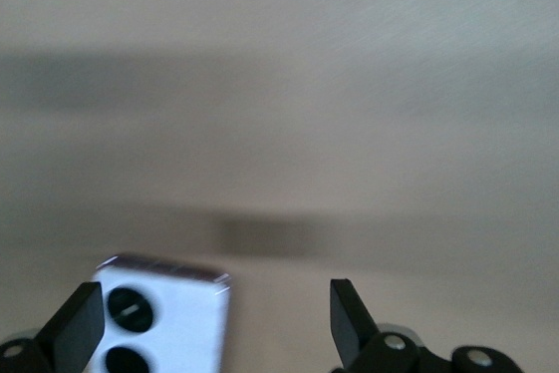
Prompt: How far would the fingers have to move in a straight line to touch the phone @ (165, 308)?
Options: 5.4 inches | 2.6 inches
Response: 2.6 inches

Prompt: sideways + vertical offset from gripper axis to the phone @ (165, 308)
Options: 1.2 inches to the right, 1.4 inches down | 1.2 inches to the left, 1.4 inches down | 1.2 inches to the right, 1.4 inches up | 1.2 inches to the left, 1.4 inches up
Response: 1.2 inches to the left, 1.4 inches down

